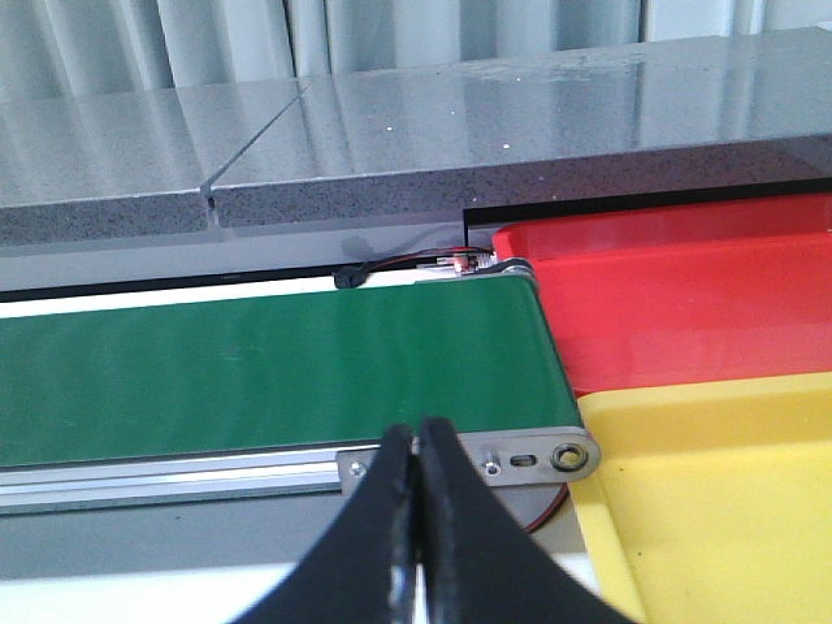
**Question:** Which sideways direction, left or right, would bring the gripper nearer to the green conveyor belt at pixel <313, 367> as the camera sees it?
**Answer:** left

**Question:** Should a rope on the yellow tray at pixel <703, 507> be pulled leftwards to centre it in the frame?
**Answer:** yes

